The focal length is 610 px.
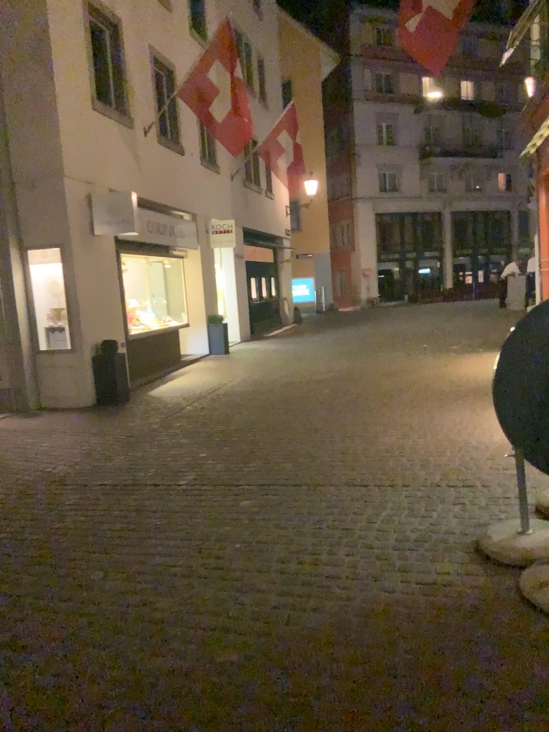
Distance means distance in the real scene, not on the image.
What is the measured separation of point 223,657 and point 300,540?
1127 millimetres

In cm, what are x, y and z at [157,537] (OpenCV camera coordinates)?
(-74, 114, 387)

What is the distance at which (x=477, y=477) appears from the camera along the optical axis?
4.12 metres

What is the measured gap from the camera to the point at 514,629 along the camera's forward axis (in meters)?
2.46

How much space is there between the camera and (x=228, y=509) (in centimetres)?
423

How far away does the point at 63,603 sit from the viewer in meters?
3.16

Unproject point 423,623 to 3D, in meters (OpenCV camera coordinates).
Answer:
(0.63, 1.12, 2.56)

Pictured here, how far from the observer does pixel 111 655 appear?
8.68ft

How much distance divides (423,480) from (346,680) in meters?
2.15

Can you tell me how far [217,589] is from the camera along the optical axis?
3096mm

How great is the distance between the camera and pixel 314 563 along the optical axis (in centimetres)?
325

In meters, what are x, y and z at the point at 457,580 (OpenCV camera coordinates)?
(0.87, 1.05, 2.87)

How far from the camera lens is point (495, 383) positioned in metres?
3.05

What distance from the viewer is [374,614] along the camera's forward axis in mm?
2672

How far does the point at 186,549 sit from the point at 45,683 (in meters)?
1.23
